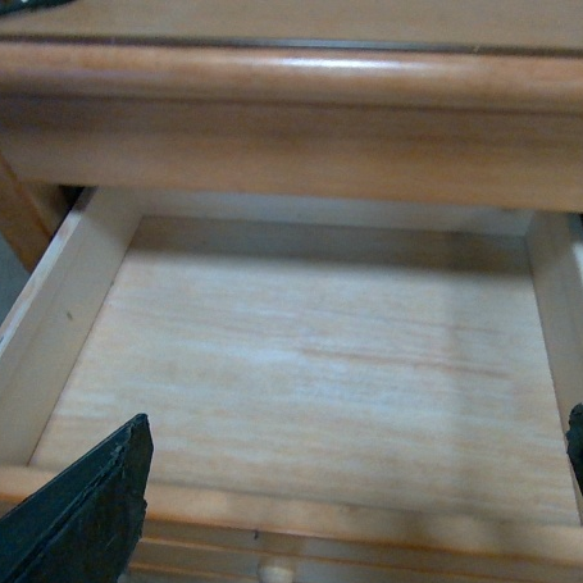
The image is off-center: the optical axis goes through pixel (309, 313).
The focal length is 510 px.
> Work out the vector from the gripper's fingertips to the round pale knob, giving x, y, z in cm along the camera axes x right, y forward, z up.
(-2.4, 13.8, -9.6)
